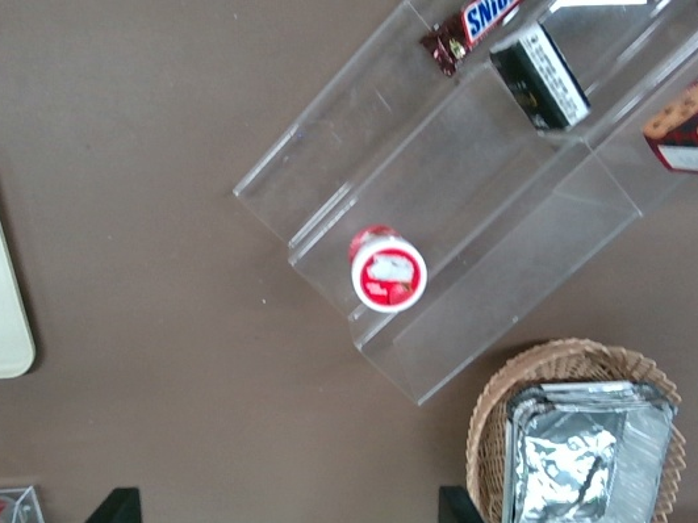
(1) How far are the tips of the gripper jaws from the red-lidded bottle at (389,267) in inches? Return JSON.
Solution: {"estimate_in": 9.4}
